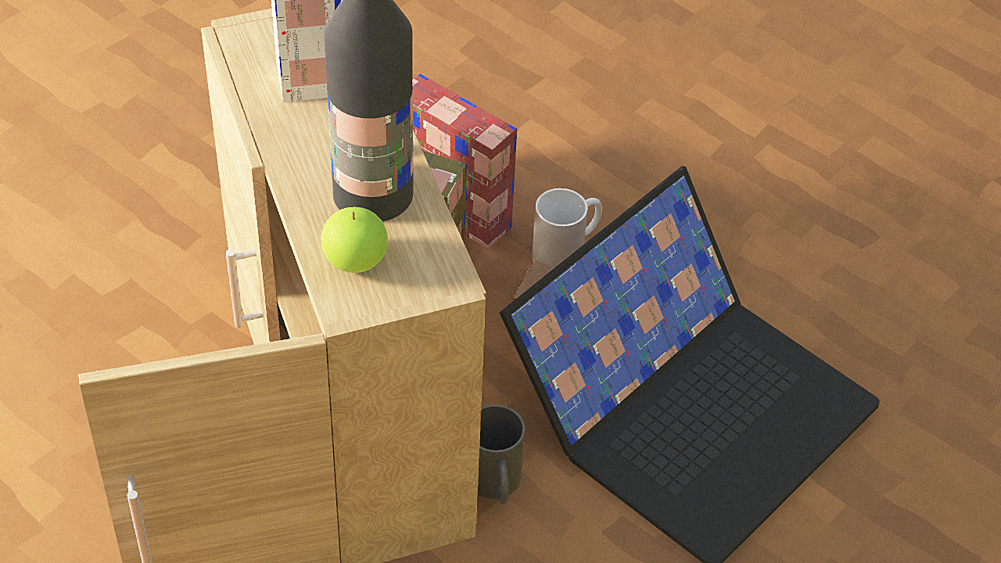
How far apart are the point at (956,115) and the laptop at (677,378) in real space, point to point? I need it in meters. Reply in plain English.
approx 0.71 m

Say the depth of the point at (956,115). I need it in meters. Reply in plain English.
I'd say 2.71 m.

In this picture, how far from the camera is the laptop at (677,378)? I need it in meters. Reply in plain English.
2.34 m from the camera.

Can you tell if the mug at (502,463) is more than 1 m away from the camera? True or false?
True.

